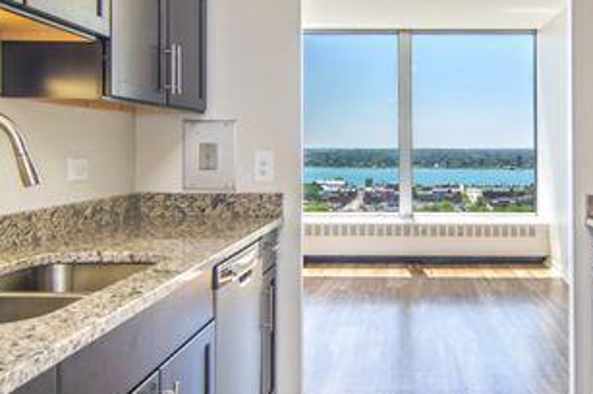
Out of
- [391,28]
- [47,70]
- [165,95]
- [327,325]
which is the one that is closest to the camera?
[47,70]

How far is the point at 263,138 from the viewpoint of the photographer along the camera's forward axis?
3.10 meters

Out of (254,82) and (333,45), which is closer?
(254,82)

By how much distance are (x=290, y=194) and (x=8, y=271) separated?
4.72ft

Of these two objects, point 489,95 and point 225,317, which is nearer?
point 225,317

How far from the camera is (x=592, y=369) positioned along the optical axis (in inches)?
117

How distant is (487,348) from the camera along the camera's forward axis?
411cm

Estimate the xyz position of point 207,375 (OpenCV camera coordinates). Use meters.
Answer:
(-0.26, 0.54, 2.06)

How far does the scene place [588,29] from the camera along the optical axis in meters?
2.91

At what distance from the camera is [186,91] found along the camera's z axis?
9.26 ft

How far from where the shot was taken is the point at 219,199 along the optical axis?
3122 millimetres

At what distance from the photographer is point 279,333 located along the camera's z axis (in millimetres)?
3133

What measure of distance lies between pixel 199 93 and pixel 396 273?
4113 millimetres

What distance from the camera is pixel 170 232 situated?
267 centimetres

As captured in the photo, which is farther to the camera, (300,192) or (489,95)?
(489,95)

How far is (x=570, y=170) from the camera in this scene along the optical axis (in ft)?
9.76

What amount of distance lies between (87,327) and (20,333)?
107mm

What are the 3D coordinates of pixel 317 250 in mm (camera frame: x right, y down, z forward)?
(255, 577, 7243)

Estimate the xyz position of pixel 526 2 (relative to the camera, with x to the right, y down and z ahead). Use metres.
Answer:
(2.14, -1.81, 5.78)

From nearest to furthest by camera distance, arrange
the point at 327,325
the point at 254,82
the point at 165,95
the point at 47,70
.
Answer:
the point at 47,70 < the point at 165,95 < the point at 254,82 < the point at 327,325

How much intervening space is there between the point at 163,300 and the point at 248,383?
3.42 feet

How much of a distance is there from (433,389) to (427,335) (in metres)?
1.02

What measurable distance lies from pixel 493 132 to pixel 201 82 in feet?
16.6
